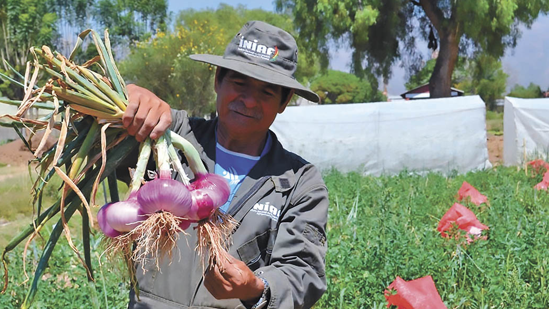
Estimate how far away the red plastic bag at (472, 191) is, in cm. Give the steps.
Endpoints: (462, 184), (487, 202)
Real size ≈ 33.8 cm
Size in the image = √((487 - 462)² + (202 - 184)²) = 31 px
Focal length ≈ 620 px
Depth = focal length × real size / size in the image = 620 × 33.8 / 31 = 676.0 cm
